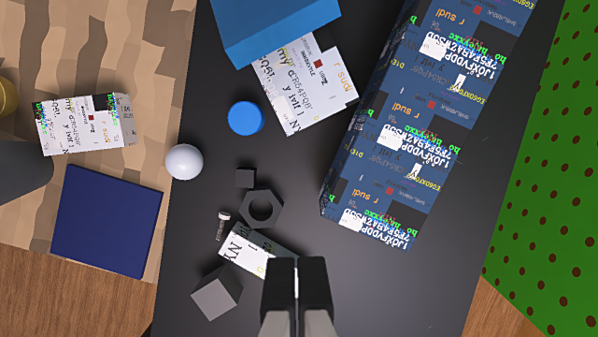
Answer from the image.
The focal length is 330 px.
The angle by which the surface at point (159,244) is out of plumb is 89°.
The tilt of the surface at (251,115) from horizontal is 0°.
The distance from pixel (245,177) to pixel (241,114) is 2.4 inches.
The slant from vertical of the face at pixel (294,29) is 45°.
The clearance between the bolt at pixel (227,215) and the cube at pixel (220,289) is 1.2 inches.
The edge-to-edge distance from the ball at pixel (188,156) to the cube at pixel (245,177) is 1.3 inches.
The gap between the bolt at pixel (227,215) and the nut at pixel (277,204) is 0.6 inches.
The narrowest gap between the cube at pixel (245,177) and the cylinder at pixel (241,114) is 1.3 inches.
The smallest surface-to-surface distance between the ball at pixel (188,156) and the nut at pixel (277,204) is 2.0 inches.
